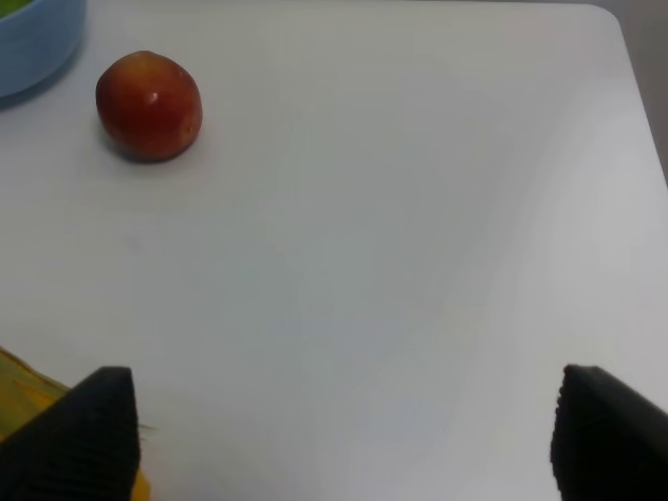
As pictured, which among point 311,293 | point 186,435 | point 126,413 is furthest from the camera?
point 311,293

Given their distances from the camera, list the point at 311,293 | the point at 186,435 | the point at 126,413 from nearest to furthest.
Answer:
1. the point at 126,413
2. the point at 186,435
3. the point at 311,293

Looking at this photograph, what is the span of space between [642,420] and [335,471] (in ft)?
0.88

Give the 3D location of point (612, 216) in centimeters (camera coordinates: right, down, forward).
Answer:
(19.4, -2.4, 44.8)

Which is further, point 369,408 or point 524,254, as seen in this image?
point 524,254

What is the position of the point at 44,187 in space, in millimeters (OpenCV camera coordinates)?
(-216, -47, 479)

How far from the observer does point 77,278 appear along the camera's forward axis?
427mm

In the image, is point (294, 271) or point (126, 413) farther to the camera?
point (294, 271)

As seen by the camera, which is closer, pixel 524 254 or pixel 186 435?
pixel 186 435

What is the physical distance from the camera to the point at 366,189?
0.47 m

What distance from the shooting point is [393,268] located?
1.392ft

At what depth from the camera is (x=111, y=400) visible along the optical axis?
4.11 inches

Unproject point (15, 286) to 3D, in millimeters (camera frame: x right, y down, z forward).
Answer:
(-210, 24, 424)

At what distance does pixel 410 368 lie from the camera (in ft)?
1.24

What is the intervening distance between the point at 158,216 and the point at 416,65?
0.26 meters

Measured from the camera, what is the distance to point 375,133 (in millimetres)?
507

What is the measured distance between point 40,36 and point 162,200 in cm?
15.4

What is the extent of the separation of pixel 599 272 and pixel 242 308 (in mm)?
233

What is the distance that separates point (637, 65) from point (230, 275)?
0.44 m

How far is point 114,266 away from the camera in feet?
1.42

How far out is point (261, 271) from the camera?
426mm

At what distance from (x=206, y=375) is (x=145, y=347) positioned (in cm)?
4.5

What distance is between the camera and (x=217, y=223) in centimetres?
45.3
